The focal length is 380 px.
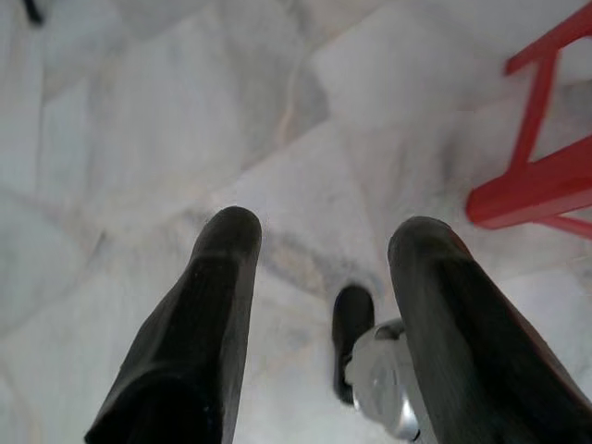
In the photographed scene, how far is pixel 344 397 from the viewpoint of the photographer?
2.001ft

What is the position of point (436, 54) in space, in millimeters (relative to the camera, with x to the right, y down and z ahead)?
(287, -347, 771)

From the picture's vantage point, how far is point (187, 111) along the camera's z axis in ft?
2.384

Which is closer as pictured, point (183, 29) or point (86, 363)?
point (86, 363)

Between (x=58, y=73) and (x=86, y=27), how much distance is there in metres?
0.123

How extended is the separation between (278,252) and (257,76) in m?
0.344

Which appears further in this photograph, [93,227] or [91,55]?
[91,55]

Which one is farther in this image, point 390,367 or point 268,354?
point 268,354

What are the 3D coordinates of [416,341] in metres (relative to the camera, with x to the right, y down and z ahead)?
(0.026, 0.027, 0.082)

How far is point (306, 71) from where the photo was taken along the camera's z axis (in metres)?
0.722

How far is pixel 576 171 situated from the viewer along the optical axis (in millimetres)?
447

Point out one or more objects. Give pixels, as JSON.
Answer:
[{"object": "stool", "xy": [541, 176]}]

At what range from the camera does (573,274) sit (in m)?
0.666

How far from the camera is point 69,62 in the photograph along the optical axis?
806mm

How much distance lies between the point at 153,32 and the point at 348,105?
449mm

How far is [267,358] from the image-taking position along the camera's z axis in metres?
0.661

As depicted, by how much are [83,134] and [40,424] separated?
54.4cm

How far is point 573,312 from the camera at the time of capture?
66.0cm
